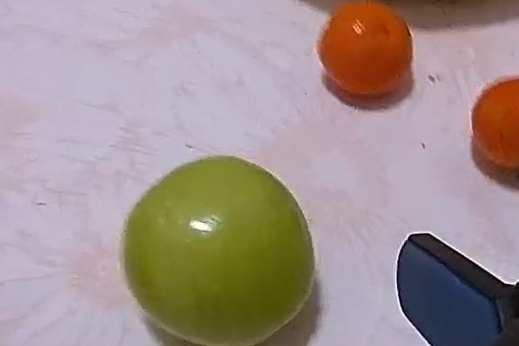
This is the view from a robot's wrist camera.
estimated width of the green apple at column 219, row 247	5.3 cm
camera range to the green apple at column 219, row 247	18.8 cm
